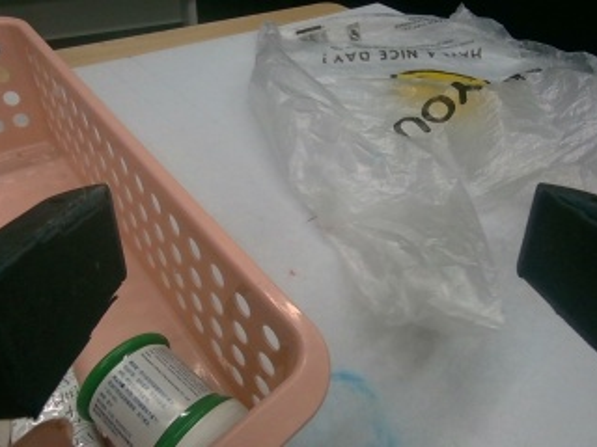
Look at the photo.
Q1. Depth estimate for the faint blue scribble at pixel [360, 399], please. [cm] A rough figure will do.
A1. 18 cm.

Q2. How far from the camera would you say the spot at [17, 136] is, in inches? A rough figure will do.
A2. Depth: 11 in.

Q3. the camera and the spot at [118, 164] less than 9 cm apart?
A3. Nope

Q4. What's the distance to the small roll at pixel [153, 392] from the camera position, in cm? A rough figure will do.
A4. 14 cm, roughly.

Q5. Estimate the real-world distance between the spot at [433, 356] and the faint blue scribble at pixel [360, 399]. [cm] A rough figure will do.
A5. 5 cm or so.

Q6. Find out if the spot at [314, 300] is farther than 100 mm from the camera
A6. Yep

